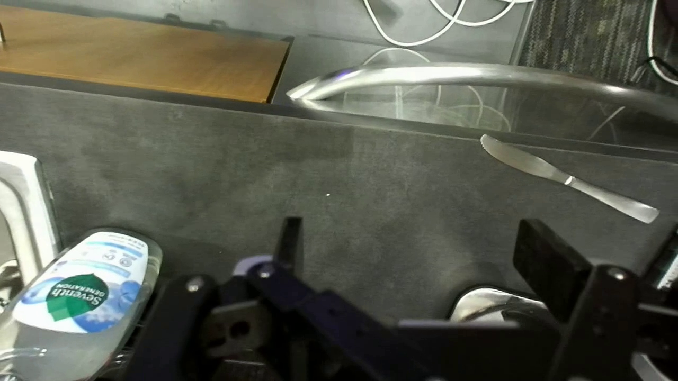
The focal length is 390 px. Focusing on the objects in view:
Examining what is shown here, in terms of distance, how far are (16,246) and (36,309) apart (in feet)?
0.499

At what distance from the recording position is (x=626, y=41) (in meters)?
1.222

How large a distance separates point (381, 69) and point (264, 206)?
0.627 feet

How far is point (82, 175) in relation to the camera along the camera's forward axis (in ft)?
1.157

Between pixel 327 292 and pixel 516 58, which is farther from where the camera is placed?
pixel 516 58

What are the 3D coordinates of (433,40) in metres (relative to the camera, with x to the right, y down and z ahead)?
(0.281, -0.453, 1.169)

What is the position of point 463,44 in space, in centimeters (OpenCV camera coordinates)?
(37.4, -44.4, 117.9)

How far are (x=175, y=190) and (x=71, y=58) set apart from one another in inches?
9.58

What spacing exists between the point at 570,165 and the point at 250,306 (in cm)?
36.6

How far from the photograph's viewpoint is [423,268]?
1.370ft

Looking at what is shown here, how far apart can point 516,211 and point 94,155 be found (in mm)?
402

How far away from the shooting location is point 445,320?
0.453 metres

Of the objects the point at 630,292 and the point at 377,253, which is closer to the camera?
the point at 630,292

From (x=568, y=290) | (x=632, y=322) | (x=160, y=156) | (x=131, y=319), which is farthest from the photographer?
(x=160, y=156)

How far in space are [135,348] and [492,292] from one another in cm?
40.5

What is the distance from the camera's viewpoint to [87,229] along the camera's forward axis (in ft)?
1.238

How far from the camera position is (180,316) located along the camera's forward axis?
0.306ft

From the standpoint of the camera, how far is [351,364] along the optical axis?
0.077 m

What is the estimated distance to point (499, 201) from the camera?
38.6 centimetres

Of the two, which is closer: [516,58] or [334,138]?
[334,138]

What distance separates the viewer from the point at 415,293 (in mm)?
433

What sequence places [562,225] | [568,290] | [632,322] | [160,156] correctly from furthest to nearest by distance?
[562,225]
[160,156]
[568,290]
[632,322]

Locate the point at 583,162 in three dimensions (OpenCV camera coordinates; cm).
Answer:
(23.4, -2.7, 37.3)
